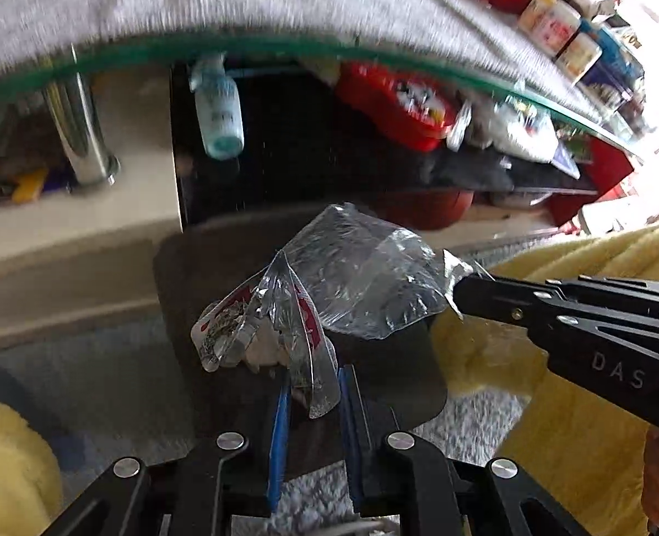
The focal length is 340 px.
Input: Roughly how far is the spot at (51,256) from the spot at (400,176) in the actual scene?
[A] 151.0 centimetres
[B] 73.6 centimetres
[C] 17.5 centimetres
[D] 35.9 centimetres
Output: [D] 35.9 centimetres
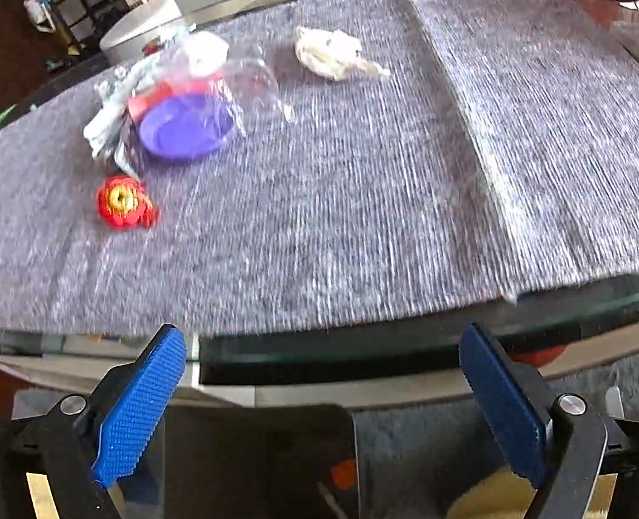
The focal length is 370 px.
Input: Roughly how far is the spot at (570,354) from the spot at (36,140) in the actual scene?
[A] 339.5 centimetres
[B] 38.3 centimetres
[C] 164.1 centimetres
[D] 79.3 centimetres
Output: [D] 79.3 centimetres
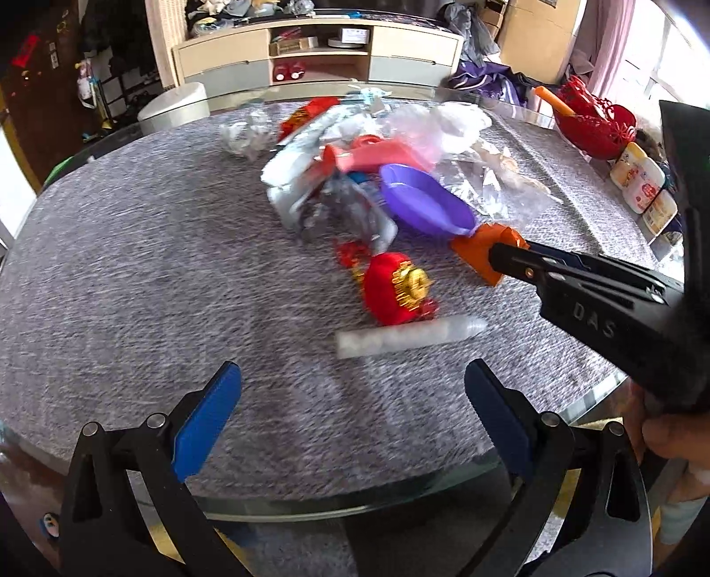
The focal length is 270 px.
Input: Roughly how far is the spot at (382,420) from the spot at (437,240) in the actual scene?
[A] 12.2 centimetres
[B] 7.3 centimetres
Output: [A] 12.2 centimetres
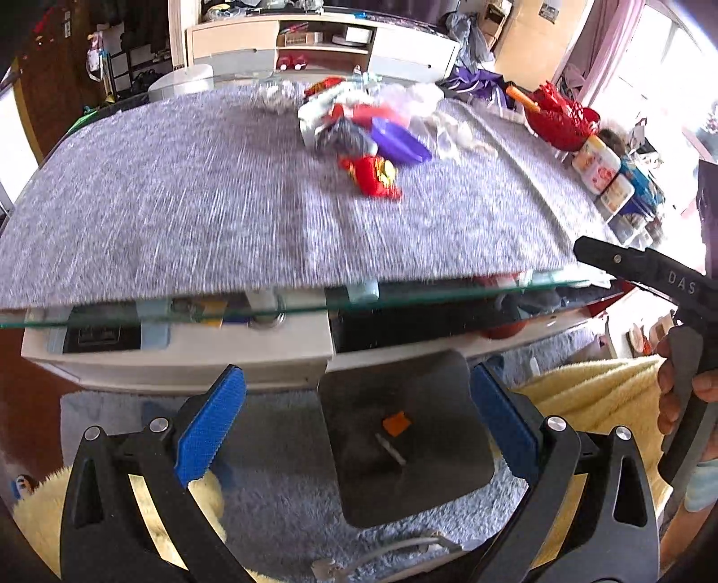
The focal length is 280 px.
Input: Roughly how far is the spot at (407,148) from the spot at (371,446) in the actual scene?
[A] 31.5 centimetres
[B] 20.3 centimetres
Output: [A] 31.5 centimetres
